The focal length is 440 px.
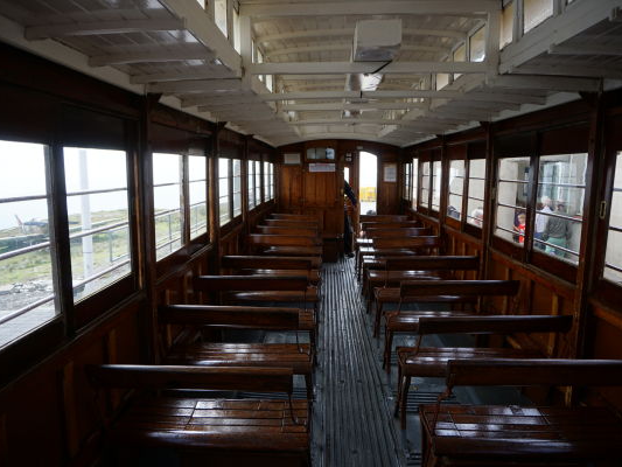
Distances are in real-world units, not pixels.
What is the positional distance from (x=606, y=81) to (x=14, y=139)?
4373mm

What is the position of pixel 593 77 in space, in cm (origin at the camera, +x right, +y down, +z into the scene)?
(232, -128, 368)

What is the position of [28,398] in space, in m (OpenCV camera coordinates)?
(-1.66, 0.97, 2.57)

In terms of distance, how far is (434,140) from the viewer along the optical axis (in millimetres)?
9877

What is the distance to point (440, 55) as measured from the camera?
21.9 ft

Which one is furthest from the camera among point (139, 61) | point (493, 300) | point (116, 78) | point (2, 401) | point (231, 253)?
point (231, 253)

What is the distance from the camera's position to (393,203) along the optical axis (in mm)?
13805

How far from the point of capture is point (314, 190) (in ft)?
42.4

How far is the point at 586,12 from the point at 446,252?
21.8ft

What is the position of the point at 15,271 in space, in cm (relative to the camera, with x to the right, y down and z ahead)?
(-174, 22, 257)

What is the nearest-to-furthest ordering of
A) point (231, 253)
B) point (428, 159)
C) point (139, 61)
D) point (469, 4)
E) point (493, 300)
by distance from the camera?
point (139, 61) → point (469, 4) → point (493, 300) → point (231, 253) → point (428, 159)

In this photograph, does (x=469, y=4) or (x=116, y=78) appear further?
(x=469, y=4)

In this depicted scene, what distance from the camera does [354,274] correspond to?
32.9 feet

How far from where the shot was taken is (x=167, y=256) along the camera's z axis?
4941mm

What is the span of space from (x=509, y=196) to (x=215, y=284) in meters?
4.16

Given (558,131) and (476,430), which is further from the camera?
(558,131)

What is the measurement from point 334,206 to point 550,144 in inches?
316

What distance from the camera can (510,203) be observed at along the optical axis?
6166 mm

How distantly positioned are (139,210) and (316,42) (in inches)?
144

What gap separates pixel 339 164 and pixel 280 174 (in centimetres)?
183

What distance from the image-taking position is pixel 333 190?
12826 millimetres

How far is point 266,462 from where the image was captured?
2.93 metres

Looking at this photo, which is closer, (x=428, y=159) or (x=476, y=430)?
(x=476, y=430)
